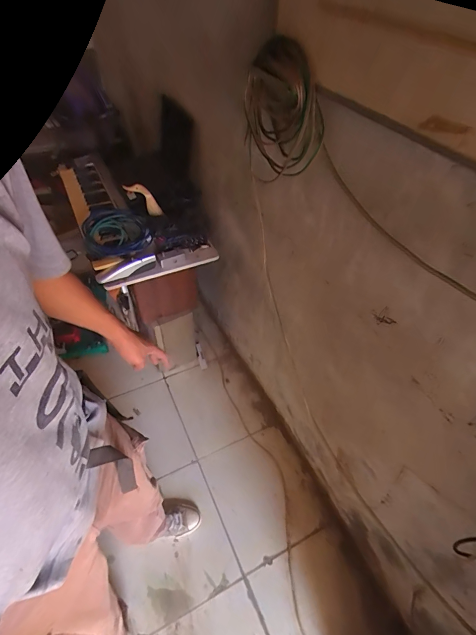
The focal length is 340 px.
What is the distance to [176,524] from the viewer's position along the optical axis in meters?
1.126

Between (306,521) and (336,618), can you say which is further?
(306,521)

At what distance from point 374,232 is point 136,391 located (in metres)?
1.165

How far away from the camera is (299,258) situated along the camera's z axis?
33.96 inches

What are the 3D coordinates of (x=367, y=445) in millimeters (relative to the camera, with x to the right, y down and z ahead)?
(335, 330, 877)

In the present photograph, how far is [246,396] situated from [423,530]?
0.815m

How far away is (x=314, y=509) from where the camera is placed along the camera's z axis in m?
1.215

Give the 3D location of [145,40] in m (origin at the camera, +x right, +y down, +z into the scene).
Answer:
(-0.355, -1.062, 1.306)

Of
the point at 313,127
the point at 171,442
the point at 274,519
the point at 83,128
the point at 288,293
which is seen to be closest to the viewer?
the point at 313,127

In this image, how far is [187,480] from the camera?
1.245 meters

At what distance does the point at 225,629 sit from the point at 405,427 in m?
0.832

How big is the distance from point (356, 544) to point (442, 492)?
1.875 feet

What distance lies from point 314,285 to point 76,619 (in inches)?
30.70

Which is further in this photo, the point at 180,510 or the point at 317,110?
the point at 180,510

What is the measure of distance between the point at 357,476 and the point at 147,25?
172.2 cm

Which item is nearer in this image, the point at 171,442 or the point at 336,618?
the point at 336,618

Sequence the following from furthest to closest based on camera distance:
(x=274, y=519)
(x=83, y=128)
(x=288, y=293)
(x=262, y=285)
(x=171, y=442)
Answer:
(x=83, y=128) > (x=171, y=442) > (x=274, y=519) > (x=262, y=285) > (x=288, y=293)

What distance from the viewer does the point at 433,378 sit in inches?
24.35

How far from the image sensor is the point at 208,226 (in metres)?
1.358

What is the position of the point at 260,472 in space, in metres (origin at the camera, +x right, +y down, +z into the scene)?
(0.086, 0.590, 1.298)

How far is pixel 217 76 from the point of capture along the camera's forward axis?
3.146 ft

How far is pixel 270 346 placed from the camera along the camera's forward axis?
1.221 meters

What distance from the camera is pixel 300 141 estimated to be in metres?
0.653
